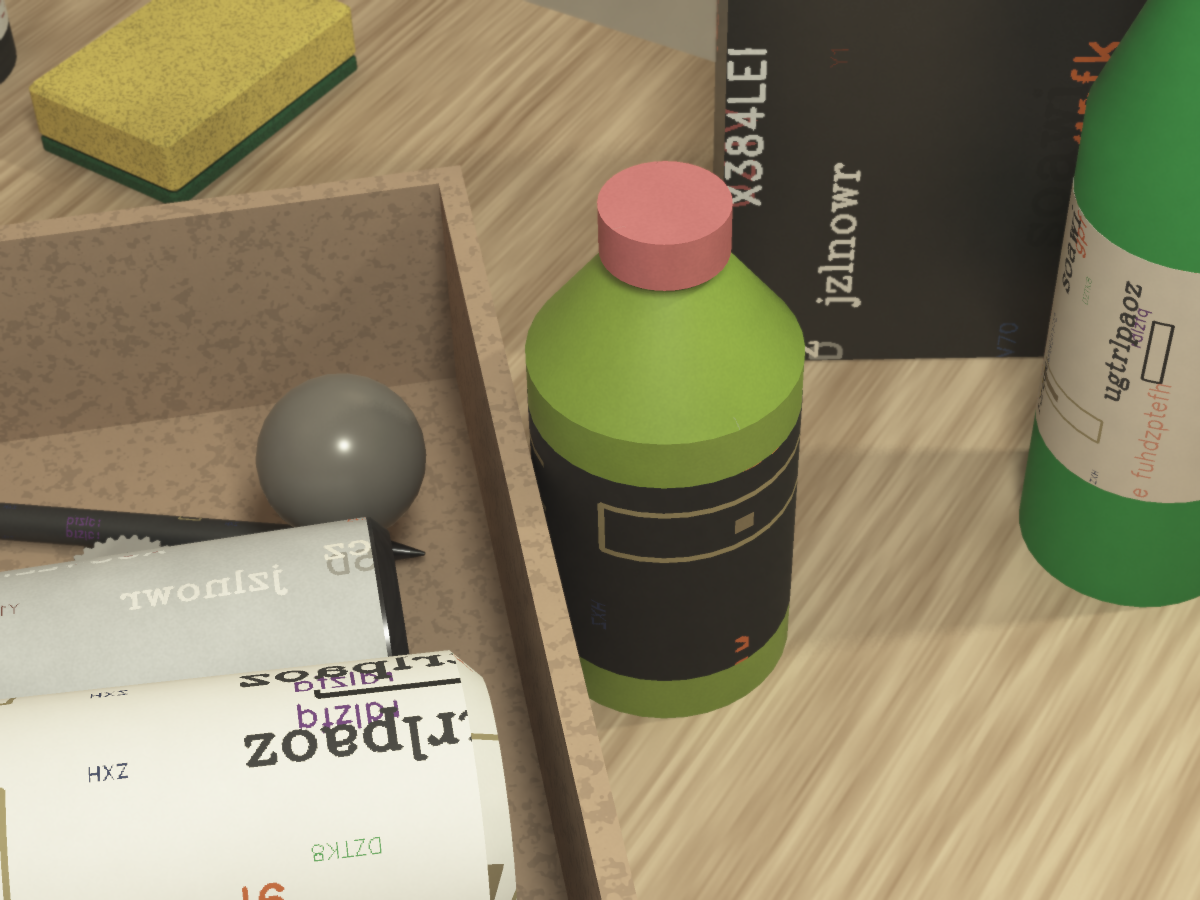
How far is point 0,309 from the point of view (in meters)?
0.595

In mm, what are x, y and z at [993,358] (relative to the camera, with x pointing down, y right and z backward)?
(-27, 118, -649)

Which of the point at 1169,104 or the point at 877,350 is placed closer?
the point at 1169,104

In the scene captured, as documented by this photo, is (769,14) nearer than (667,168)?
No

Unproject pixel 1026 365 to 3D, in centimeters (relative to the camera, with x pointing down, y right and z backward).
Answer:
(-2.5, 12.7, -64.7)

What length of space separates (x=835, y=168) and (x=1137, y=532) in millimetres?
130

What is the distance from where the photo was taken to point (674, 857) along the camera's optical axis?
0.523 meters

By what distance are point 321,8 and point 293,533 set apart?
28.8cm

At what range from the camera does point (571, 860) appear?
1.593 ft

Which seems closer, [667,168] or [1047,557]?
[667,168]

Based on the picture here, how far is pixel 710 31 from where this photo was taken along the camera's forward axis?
2052 mm

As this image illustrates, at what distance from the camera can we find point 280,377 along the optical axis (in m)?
0.631

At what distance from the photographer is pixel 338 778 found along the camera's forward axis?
0.427m

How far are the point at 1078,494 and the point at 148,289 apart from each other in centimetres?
25.8

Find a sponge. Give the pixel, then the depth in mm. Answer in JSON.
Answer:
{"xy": [191, 88], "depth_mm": 711}

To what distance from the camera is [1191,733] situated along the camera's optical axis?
21.54 inches

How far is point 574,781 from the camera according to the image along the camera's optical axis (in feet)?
1.470

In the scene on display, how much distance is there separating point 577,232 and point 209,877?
32.4cm
